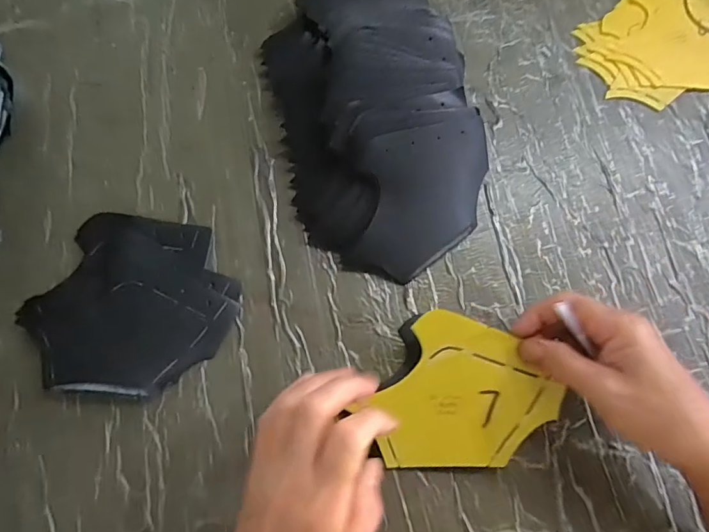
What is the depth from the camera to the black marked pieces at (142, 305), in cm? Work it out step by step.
Opposite edges: (16, 312), (240, 311)
Physical span across the view ≈ 16.9 cm
Span in the image = √((240 - 16)² + (312 - 311)²) = 224 px
Focal length ≈ 470 px
Depth = focal length · physical span / span in the image = 470 · 16.9 / 224 = 35.5 cm
